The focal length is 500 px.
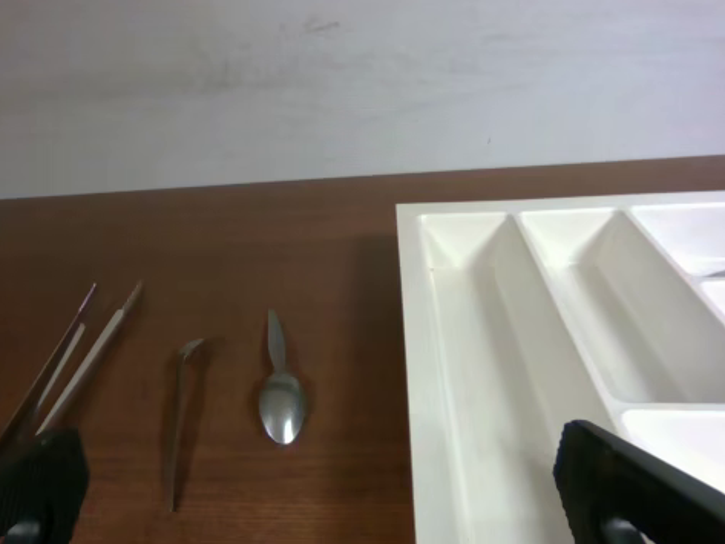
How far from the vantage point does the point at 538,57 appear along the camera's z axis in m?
0.53

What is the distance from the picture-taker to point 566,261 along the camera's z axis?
0.42 metres

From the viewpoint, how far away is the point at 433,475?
21.2 cm

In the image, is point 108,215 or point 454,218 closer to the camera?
point 454,218

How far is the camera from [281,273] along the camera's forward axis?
433 millimetres

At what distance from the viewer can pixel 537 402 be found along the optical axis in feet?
1.00

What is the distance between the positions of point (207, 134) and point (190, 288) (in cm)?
23.4

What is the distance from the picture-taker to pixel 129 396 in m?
0.32

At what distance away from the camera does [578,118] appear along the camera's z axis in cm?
56.7

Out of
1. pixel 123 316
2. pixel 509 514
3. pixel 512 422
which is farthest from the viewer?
pixel 123 316

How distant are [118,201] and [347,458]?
45.9cm

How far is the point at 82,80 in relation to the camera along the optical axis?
0.54m

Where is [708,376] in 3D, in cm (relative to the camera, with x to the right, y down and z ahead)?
(19.4, 5.8, 29.2)

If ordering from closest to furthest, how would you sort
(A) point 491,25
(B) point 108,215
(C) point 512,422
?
(C) point 512,422 < (A) point 491,25 < (B) point 108,215

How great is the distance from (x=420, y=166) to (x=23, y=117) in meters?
0.47

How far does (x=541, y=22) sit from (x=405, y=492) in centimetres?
47.5

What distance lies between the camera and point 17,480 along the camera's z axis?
0.232ft

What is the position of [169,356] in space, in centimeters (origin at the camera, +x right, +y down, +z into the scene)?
(-14.0, 6.1, 34.9)

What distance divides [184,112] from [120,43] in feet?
0.31

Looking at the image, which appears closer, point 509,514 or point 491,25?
point 509,514

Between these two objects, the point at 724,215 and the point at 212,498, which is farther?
the point at 724,215

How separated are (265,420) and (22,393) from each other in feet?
0.59

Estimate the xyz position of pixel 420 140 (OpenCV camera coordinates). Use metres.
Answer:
(0.065, -0.151, 0.578)
